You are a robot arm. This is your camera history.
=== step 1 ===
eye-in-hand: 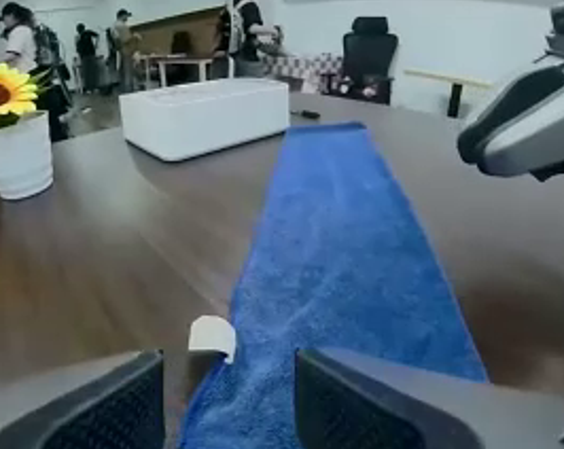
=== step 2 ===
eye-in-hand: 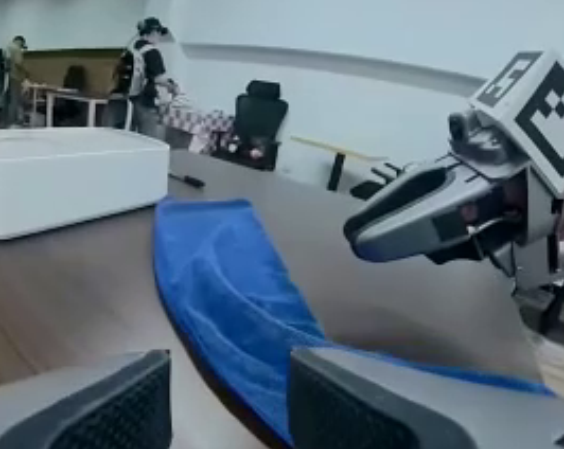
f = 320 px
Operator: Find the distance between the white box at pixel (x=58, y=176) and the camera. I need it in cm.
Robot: Around 28.3 cm.
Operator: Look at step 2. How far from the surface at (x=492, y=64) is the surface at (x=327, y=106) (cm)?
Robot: About 137.2 cm, straight-line.
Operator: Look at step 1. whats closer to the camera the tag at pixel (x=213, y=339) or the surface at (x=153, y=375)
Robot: The surface at (x=153, y=375) is nearer.
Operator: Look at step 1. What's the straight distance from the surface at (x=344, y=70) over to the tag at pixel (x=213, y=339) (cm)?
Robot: Roughly 306.3 cm in a straight line.
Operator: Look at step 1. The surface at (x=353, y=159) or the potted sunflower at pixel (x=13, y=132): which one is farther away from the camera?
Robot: The farther one is the surface at (x=353, y=159).
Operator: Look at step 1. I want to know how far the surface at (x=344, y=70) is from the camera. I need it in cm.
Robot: 277.7 cm or so.
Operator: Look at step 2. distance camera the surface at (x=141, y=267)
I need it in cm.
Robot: The depth is 28.3 cm.
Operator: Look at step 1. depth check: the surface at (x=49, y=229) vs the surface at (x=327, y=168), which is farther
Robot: The surface at (x=327, y=168) is the farther one.
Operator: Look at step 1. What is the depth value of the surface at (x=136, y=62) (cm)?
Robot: Its depth is about 448.6 cm.
